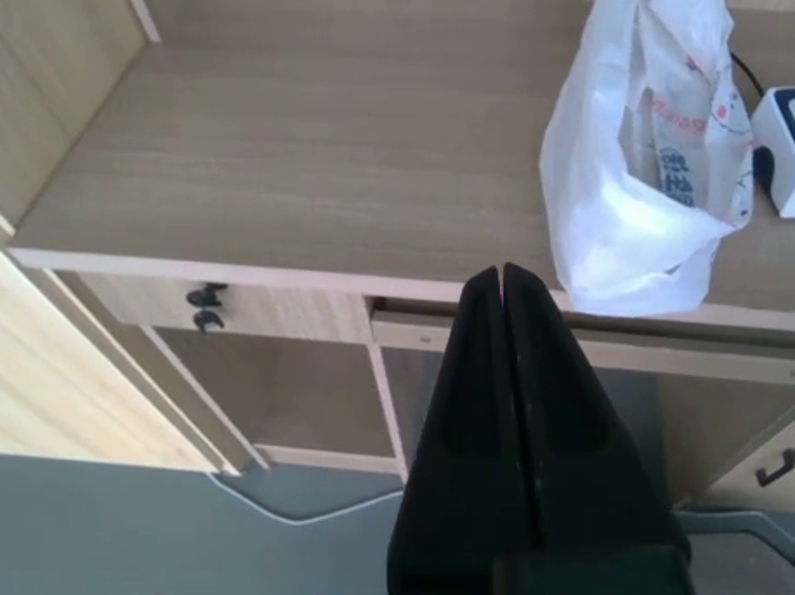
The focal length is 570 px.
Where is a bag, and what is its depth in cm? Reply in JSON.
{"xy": [646, 150], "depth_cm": 57.2}
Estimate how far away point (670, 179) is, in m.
0.541
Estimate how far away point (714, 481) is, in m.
0.893
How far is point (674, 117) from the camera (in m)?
0.589
